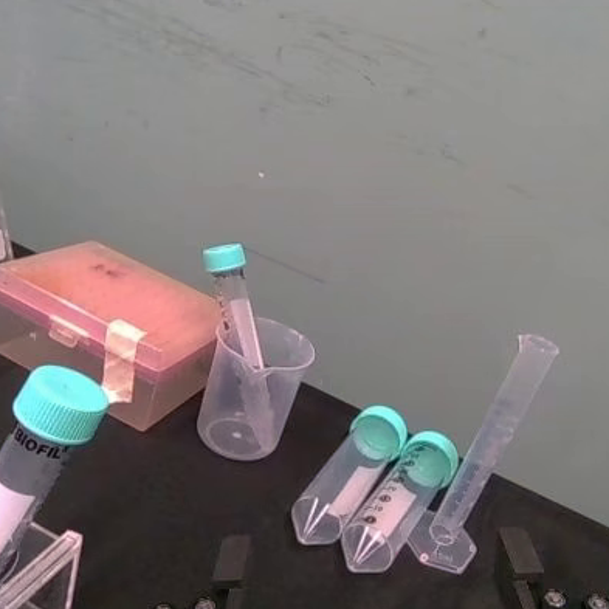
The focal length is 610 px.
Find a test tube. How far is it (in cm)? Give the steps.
Pixel: (349, 476)
Edges: (327, 462), (369, 492)
Size in the image = sqrt((369 - 327)^2 + (492 - 462)^2) = 52 px
Real size ≈ 2.9 cm
Depth = focal length * real size / size in the image = 610 * 2.9 / 52 = 34.0 cm
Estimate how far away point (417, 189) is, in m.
0.640
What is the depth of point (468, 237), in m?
0.638
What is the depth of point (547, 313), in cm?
63.3
